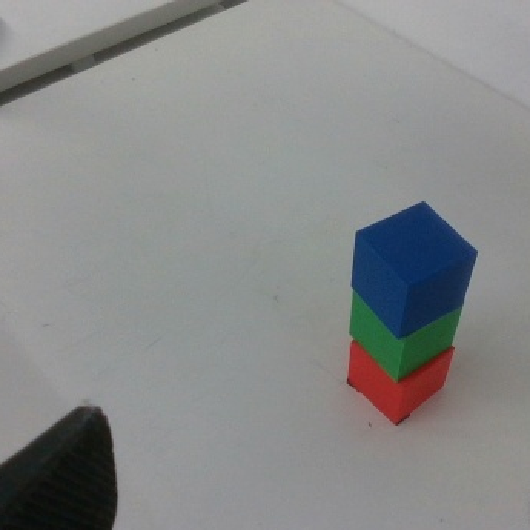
The width of the cube seen at column 414, row 255 is 0.069 m.
